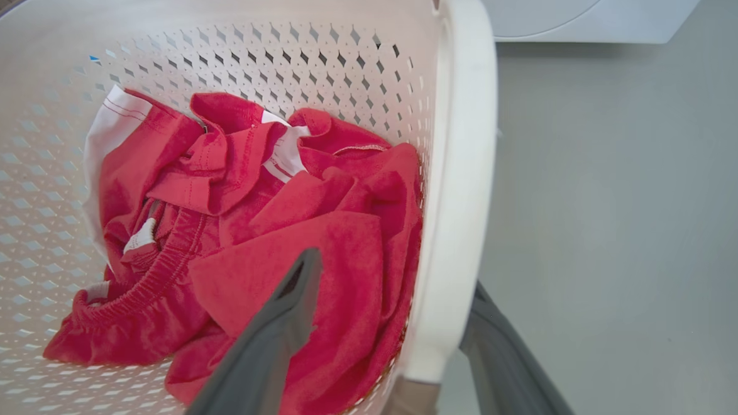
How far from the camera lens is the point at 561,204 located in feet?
0.662

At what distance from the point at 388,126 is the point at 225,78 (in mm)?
128

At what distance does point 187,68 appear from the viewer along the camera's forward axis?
23.6 cm

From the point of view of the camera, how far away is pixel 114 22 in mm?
211

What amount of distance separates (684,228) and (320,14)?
0.827 ft

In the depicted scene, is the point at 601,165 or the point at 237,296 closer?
the point at 237,296

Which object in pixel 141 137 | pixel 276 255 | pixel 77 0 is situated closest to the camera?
pixel 276 255

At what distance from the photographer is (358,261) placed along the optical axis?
0.499 feet

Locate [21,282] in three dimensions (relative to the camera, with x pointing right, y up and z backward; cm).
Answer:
(-24.0, -5.1, -20.7)

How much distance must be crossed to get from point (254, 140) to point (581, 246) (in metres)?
0.229

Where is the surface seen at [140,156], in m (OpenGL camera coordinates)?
(-0.172, 0.038, -0.239)

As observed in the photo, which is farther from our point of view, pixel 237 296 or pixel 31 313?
pixel 31 313

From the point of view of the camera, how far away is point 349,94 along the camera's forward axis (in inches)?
8.46

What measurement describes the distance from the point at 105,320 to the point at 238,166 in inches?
5.19

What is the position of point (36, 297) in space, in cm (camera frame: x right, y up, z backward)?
(-23.4, -6.3, -21.2)

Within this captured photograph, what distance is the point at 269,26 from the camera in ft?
0.638

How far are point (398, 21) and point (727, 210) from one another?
0.230 m

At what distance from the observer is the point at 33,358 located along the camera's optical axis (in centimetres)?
18.2

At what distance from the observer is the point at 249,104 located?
25.2 centimetres

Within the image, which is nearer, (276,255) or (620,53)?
(276,255)

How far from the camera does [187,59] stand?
231 millimetres

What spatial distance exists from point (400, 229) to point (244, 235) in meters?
0.104

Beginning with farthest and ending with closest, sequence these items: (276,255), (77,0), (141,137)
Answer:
(141,137) → (77,0) → (276,255)
